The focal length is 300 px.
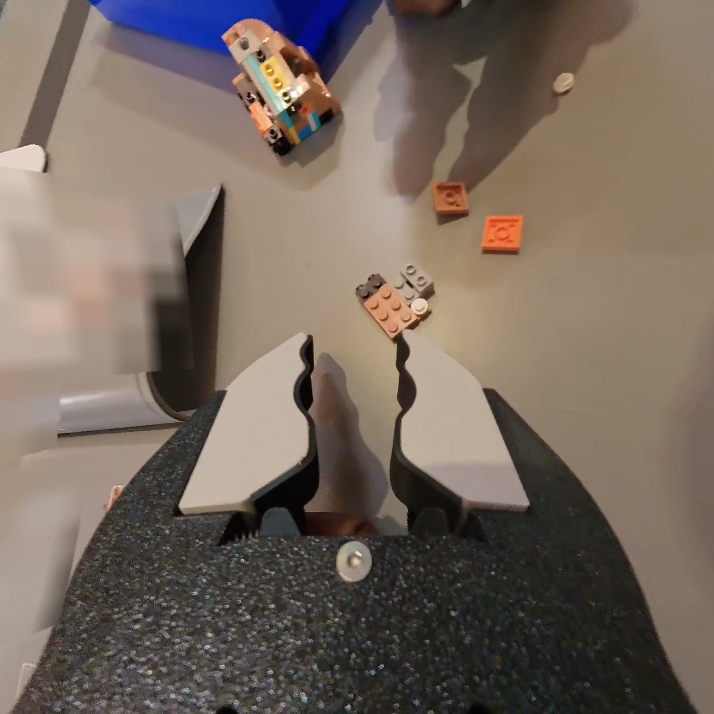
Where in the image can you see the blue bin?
[231,19]

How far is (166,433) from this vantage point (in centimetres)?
16.6

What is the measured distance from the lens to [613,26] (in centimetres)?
15.0

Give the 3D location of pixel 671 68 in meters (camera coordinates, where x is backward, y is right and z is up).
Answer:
(-0.139, 0.145, 0.133)

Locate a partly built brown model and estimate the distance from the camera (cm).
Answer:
[278, 85], 16.0 cm

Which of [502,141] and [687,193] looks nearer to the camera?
[687,193]

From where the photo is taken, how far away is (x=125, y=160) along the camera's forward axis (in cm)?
24.8

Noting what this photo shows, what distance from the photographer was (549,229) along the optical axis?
140 millimetres

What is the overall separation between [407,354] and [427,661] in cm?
8.4

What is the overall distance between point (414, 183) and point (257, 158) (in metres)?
0.115

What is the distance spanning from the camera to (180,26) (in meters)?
0.231

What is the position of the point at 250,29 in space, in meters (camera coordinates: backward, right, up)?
(-0.159, -0.057, 0.174)

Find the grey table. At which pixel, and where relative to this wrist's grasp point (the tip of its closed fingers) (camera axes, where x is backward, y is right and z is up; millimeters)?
(579,386), offset (20, 93, -22)

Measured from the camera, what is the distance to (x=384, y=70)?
0.615 feet

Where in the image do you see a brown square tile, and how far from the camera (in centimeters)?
[450,198], 15.3 centimeters

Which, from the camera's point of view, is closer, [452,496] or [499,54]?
[452,496]

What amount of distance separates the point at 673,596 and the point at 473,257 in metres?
0.149

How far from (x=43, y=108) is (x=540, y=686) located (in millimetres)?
525

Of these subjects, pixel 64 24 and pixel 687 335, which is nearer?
pixel 687 335

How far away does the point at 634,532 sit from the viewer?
0.110 m

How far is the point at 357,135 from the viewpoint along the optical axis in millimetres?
184
